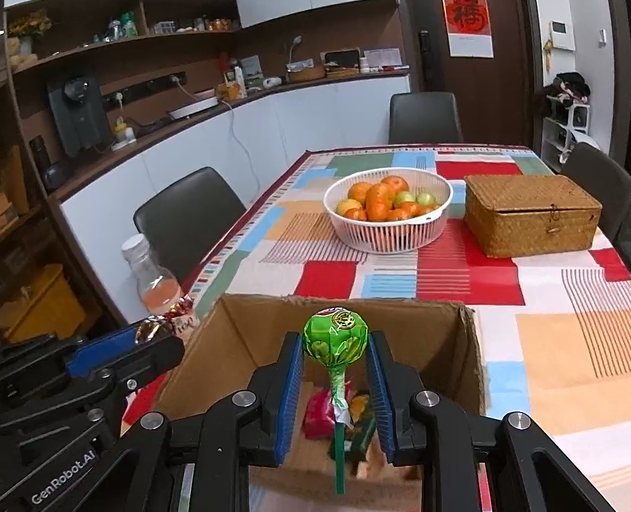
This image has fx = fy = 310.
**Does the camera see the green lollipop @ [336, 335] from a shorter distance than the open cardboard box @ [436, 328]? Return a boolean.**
True

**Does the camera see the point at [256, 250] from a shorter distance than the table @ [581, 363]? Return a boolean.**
False

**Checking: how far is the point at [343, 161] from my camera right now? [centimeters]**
Roughly 102.8 cm

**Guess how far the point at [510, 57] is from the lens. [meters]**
Roughly 1.584 m

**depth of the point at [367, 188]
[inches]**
Roughly 25.9 in

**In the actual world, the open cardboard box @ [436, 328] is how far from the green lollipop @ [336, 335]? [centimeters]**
Roughly 16.9 cm

